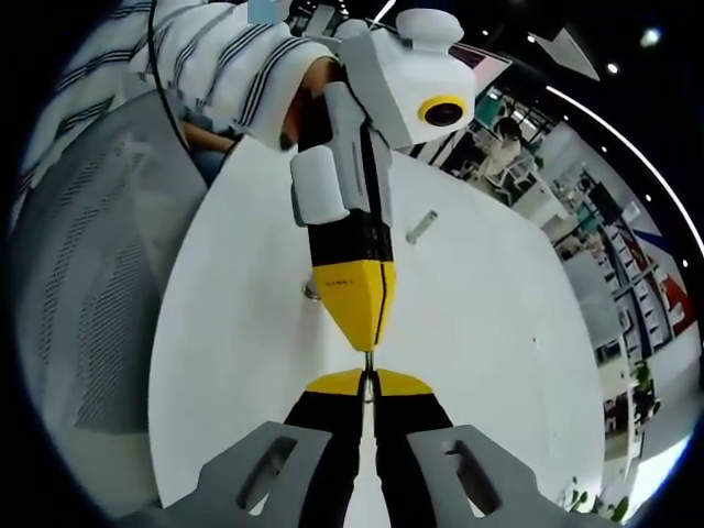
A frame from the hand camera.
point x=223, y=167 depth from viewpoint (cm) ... 28.2
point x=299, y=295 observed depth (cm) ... 23.2
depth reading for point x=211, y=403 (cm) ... 14.0
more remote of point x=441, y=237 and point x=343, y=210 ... point x=441, y=237
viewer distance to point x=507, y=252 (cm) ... 49.5
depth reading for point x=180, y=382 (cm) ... 13.6
